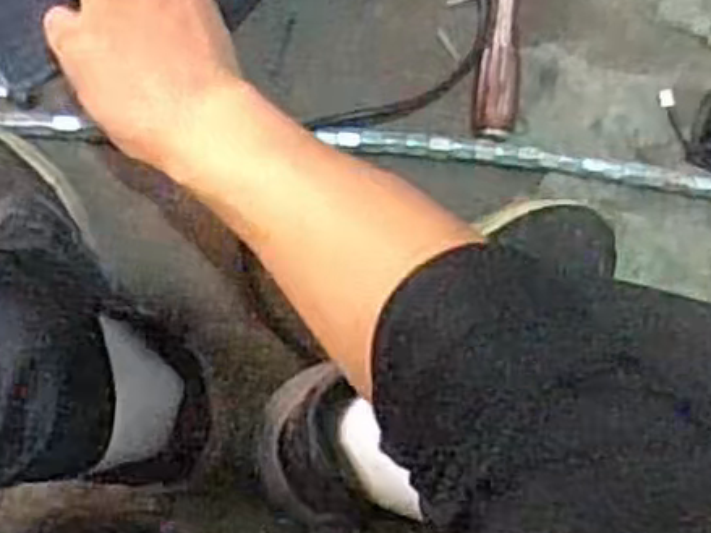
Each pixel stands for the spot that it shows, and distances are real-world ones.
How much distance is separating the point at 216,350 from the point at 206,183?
19.0cm

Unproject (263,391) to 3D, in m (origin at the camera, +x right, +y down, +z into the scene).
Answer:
(-0.058, 0.077, 0.653)

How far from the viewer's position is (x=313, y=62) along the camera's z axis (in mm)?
669

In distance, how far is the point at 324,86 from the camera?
668 mm

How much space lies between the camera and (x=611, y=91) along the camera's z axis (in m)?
0.71

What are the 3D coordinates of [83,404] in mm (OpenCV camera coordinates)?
(-139, 70, 532)

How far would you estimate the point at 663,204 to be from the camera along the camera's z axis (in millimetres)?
714

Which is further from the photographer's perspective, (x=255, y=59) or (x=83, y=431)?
(x=255, y=59)

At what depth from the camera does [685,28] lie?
2.369 ft

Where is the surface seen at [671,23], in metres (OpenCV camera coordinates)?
(0.208, -0.162, 0.719)

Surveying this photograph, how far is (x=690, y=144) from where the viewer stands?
2.358ft

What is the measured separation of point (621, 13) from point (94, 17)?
0.36 metres

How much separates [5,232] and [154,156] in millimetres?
120

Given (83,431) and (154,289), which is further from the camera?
(154,289)

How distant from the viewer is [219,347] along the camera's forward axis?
659 millimetres

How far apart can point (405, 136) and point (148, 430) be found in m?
0.25

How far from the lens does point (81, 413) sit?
53.1 cm

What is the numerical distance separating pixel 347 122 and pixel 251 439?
8.18 inches

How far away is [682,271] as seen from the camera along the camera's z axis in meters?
0.73

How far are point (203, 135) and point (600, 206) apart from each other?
0.32 metres
